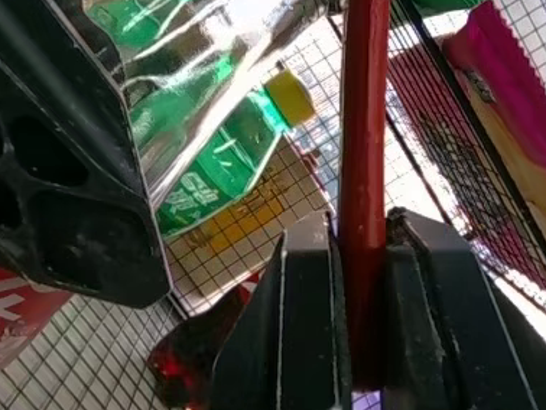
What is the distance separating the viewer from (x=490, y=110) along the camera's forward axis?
0.188m

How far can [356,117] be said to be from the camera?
8.3cm

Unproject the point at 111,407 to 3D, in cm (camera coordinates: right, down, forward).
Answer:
(-7.7, 9.8, 28.3)

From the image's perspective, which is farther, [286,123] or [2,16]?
[286,123]

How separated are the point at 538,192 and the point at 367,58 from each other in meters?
0.138

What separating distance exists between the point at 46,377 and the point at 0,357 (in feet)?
0.510

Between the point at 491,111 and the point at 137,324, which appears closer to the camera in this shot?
the point at 491,111

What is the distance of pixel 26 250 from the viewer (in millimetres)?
76

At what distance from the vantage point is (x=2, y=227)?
7.4cm

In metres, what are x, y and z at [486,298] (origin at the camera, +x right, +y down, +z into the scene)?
(0.026, 0.011, 0.069)

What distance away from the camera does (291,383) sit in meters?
0.061

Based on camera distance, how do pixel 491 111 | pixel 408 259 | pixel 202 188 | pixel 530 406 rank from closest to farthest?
pixel 530 406 → pixel 408 259 → pixel 491 111 → pixel 202 188

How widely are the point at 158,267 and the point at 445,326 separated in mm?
39

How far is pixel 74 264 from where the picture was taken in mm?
79

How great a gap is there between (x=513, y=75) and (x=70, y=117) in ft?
0.497

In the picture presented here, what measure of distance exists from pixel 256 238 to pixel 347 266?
371mm

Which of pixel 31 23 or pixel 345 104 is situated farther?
pixel 345 104

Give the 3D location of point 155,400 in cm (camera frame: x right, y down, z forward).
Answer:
(-6.5, 10.9, 32.7)

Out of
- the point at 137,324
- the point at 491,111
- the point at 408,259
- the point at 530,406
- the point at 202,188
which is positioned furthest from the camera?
the point at 137,324

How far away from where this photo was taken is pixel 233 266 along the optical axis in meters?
0.444

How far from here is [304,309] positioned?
0.069 m

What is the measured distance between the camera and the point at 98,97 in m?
0.066
